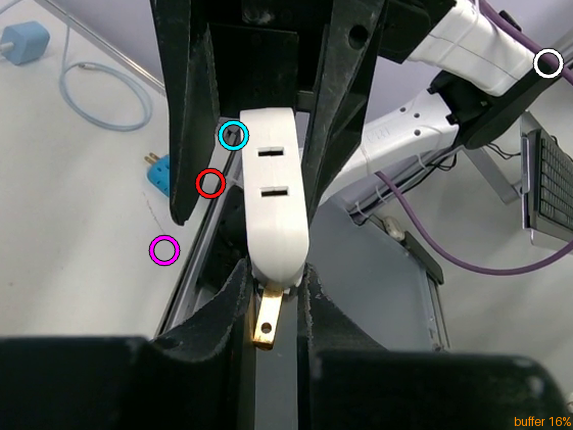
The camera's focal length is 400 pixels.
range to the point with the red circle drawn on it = 61.2 centimetres
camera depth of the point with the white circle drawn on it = 38.0 centimetres
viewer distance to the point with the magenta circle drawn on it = 48.6 centimetres
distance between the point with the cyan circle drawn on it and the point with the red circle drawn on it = 17.9 centimetres
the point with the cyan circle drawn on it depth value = 75.7 centimetres
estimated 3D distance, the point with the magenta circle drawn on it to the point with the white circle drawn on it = 45.7 centimetres
